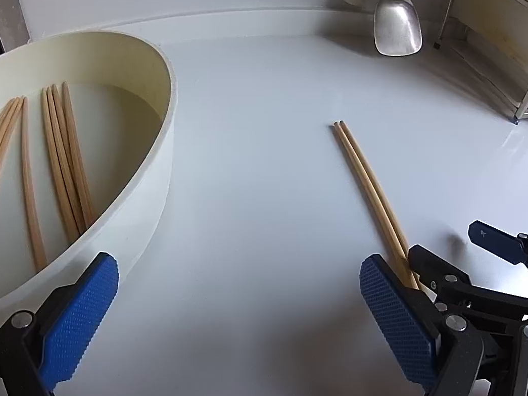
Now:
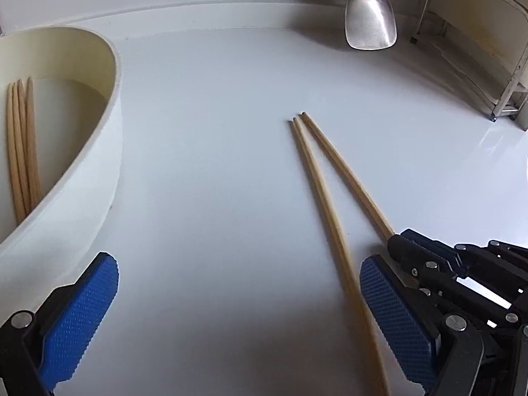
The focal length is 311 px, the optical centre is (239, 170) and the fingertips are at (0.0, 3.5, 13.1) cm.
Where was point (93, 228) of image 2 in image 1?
[148, 233]
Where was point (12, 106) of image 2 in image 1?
[49, 111]
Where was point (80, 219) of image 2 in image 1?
[141, 225]
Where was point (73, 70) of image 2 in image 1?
[112, 75]
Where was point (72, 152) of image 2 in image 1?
[118, 157]
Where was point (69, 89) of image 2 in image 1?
[108, 94]
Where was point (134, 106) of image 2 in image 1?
[180, 112]
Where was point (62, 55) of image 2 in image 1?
[100, 59]
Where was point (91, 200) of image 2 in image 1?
[151, 205]
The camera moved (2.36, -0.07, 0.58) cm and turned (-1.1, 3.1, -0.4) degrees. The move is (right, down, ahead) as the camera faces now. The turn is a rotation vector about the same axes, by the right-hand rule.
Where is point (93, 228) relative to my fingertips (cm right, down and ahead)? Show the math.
Match in image 1: (148, 233)
Lens distortion: too large to triangulate
Depth by eye ≈ 16.9 cm
Right of the camera ≈ -8.7 cm
Down from the camera ≈ 3.5 cm
Offset = (right, down, depth) - fingertips = (-8.7, 3.5, 16.9) - (0.0, 3.5, 13.1) = (-8.7, 0.0, 3.8) cm
Between the fingers? no
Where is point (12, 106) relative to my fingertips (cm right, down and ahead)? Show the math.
Match in image 1: (49, 111)
Lens distortion: too large to triangulate
Depth by eye ≈ 23.5 cm
Right of the camera ≈ -21.7 cm
Down from the camera ≈ -6.2 cm
Offset = (right, down, depth) - fingertips = (-21.7, -6.2, 23.5) - (0.0, 3.5, 13.1) = (-21.7, -9.7, 10.4) cm
Between the fingers? no
